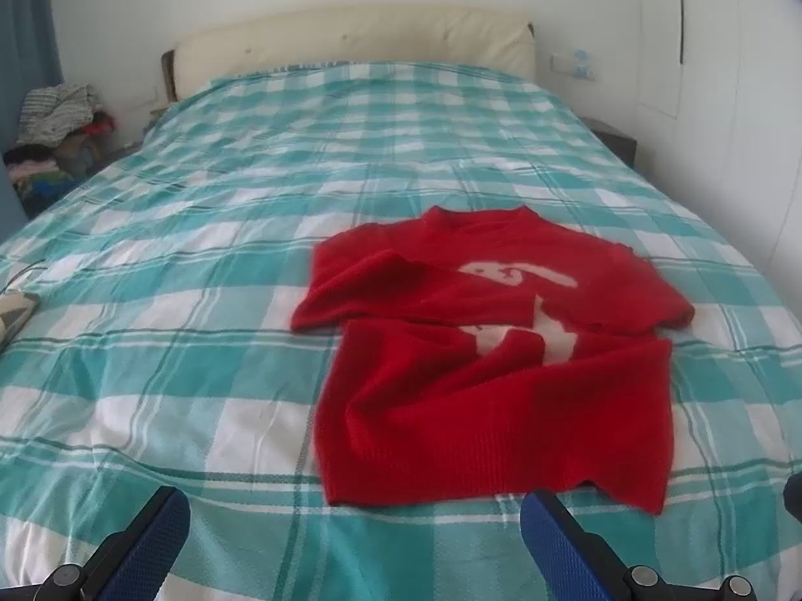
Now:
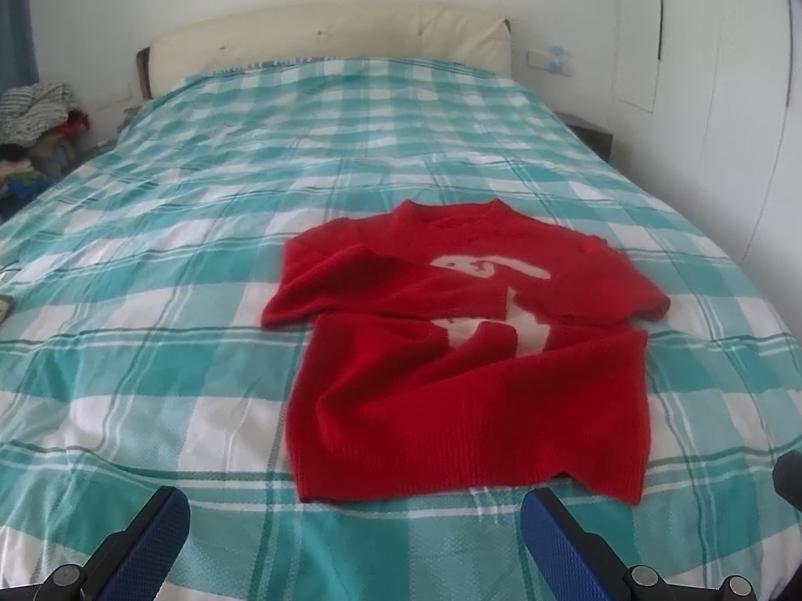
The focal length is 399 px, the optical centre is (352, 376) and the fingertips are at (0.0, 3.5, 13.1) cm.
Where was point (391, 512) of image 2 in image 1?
[418, 517]
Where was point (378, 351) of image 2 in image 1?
[406, 357]
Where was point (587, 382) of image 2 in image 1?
[613, 391]
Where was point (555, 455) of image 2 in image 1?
[581, 464]
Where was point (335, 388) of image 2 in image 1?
[364, 393]
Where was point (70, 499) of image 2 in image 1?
[96, 497]
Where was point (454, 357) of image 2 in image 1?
[482, 364]
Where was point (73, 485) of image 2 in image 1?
[99, 483]
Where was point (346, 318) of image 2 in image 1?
[375, 323]
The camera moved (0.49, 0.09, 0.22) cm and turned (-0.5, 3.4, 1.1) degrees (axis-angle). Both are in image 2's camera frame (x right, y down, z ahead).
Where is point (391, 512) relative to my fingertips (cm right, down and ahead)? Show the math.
In image 1: (418, 517)
Lens distortion: small
With the camera's turn undone = (418, 517) rotated by (0.5, -3.4, -1.1) degrees = (396, 511)
Disparity in x = 396 - 391 = 5 px, too small to triangulate
Depth by eye: about 25.1 cm
Right of the camera: about 2.5 cm
Down from the camera: about 9.0 cm
Offset = (right, down, depth) - fingertips = (2.5, 9.0, 25.1) - (0.0, 3.5, 13.1) = (2.5, 5.5, 12.0) cm
Between the fingers? no
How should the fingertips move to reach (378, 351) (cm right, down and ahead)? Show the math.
In image 1: (406, 357)
Lens distortion: small
With the camera's turn undone = (406, 357) rotated by (0.5, -3.4, -1.1) degrees = (382, 353)
Disparity in x = 382 - 378 = 4 px, too small to triangulate
Depth by eye: about 32.0 cm
Right of the camera = (x - centre x) * depth / focal length = (378 - 352) * 32.0 / 399 = 2.1 cm
Down from the camera = (y - centre y) * depth / focal length = (351 - 376) * 32.0 / 399 = -2.0 cm
Offset = (right, down, depth) - fingertips = (2.1, -2.0, 32.0) - (0.0, 3.5, 13.1) = (2.1, -5.5, 18.9) cm
Between the fingers? no
